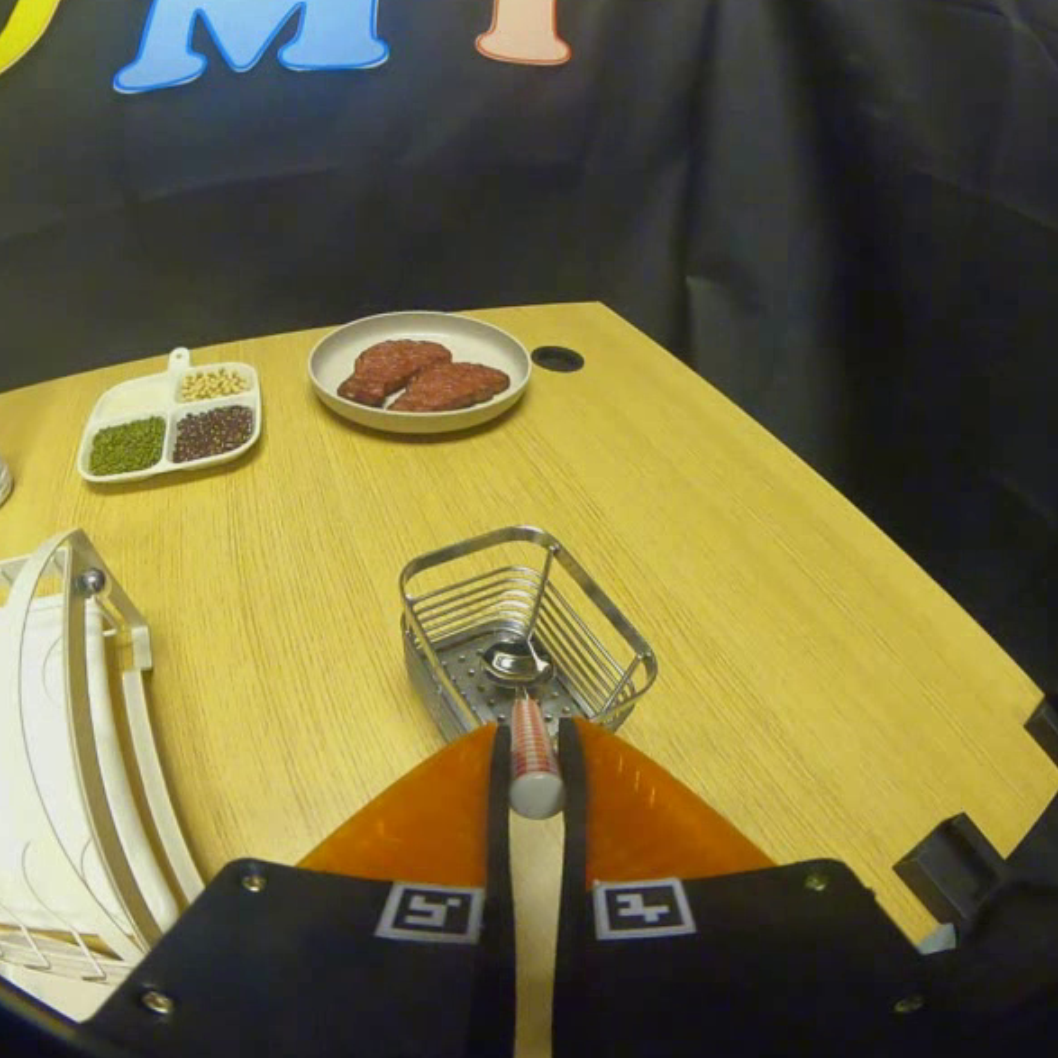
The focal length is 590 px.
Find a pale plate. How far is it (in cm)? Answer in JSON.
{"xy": [467, 336], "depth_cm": 57.9}
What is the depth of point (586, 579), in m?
0.235
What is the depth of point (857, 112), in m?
0.558
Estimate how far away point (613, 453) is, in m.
0.485
